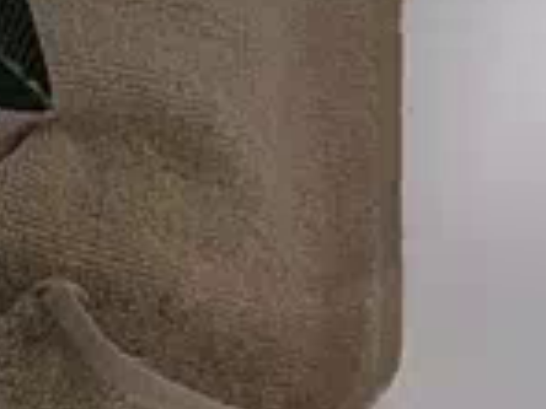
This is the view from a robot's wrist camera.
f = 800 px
Operator: I need to know: is the spot at pixel 322,373 nearer the camera than the spot at pixel 5,64 is?
A: Yes
B: No
Robot: B
Operator: Determine whether the spot at pixel 289,230 is positioned farther from the camera than the spot at pixel 481,285.
A: No
B: Yes
Robot: A
Operator: What depth would a depth sensor at the camera report for the spot at pixel 363,274?
A: 27.2 cm
B: 17.9 cm
Robot: A
Operator: Find the distance between the spot at pixel 459,366 and the camera.
A: 59.3 cm
B: 231.7 cm
C: 30.0 cm
D: 117.2 cm
Robot: C
Operator: Depth to the spot at pixel 226,340, please.
A: 24.8 cm
B: 11.6 cm
Robot: A
Operator: distance from the spot at pixel 5,64 to the spot at pixel 481,285?
A: 31.0 cm
B: 9.1 cm
C: 13.7 cm
D: 20.6 cm
Robot: D
